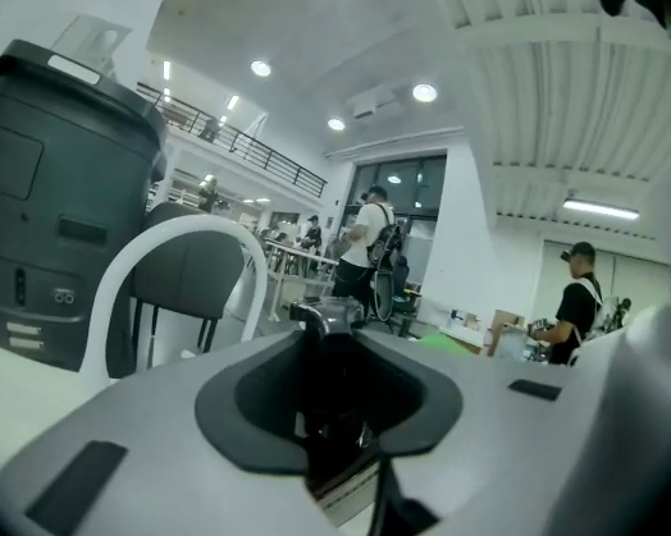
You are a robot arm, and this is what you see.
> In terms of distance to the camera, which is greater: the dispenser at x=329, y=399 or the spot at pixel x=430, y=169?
The spot at pixel x=430, y=169.
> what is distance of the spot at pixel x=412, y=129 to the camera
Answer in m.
4.356 m.
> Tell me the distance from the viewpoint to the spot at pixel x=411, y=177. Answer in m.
5.030 m.
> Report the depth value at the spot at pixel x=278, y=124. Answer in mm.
4925 mm.
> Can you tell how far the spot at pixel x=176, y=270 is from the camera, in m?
0.556 m.
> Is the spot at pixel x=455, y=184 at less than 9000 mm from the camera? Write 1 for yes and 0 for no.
1
